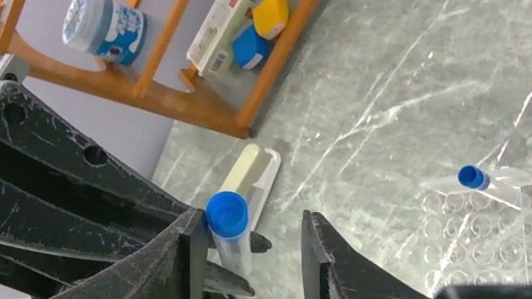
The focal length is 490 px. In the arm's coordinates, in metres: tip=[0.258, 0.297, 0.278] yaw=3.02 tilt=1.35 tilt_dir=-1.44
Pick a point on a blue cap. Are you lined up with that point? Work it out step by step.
Blue cap: at (227, 208)
Going straight down, the gripper lands at: (255, 219)
Error right in the picture ≈ -0.004 m
Error up in the picture ≈ 0.003 m
Picture right, in the arm's axes = (cos(yaw), sin(yaw)) = (cos(3.02), sin(3.02)) = (-0.993, 0.121)
Picture up, in the arm's axes = (-sin(yaw), cos(yaw)) = (-0.121, -0.993)
Move = error right × picture right + error up × picture up = -0.004 × (-0.993, 0.121) + 0.003 × (-0.121, -0.993) = (0.004, -0.003) m
Target = tip + move = (0.258, 0.297) + (0.004, -0.003) = (0.262, 0.294) m
Distance to move = √(0.004² + (-0.003)²) = 0.005 m
Lined up (within 0.02 m)? 0.005 < 0.02, so yes
